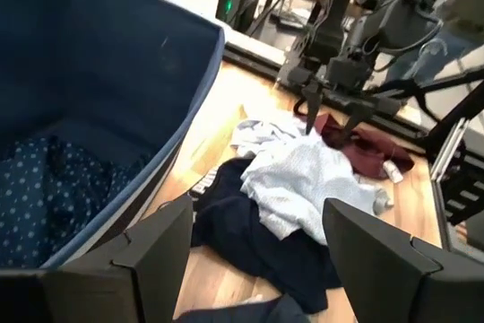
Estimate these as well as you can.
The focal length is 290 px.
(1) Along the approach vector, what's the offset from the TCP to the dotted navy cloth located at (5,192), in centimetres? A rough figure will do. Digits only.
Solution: 20
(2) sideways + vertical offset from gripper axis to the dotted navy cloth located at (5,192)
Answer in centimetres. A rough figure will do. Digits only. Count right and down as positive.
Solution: (-27, 9)
